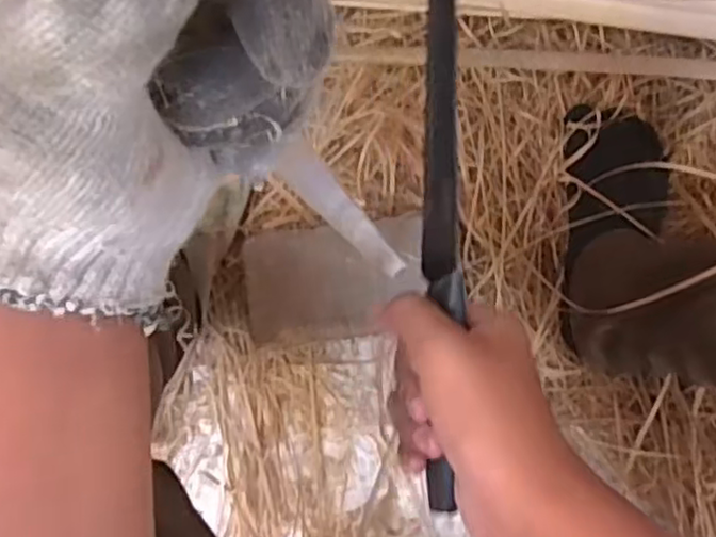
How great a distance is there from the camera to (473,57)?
0.732 meters

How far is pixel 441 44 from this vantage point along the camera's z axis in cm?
36.7

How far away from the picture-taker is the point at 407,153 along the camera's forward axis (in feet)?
2.452

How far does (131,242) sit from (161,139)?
3.2cm

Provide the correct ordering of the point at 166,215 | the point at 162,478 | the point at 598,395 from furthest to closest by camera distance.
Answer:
1. the point at 598,395
2. the point at 162,478
3. the point at 166,215

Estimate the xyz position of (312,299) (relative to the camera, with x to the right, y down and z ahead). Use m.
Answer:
(-0.041, 0.029, 0.728)

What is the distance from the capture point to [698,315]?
494 mm

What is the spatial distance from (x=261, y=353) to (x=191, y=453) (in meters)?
0.112

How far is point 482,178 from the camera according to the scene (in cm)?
70.5

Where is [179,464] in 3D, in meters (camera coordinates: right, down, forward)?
(-0.166, 0.183, 0.742)

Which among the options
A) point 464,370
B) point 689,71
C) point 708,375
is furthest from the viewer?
point 689,71

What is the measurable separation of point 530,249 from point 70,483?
1.851ft

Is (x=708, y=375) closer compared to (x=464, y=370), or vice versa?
(x=464, y=370)

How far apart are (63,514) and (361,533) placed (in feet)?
1.706

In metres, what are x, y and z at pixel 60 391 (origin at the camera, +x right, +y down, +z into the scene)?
(-0.083, 0.034, 0.221)

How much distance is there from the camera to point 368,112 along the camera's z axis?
735mm

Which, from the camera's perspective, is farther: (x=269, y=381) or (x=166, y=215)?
(x=269, y=381)

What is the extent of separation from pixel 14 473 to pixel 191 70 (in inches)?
4.77

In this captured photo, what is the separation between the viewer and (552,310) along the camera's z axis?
2.333ft

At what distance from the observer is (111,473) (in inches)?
9.26

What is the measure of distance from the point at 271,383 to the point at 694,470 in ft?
1.328

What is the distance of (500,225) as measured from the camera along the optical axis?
71.2 centimetres

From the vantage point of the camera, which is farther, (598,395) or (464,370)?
(598,395)
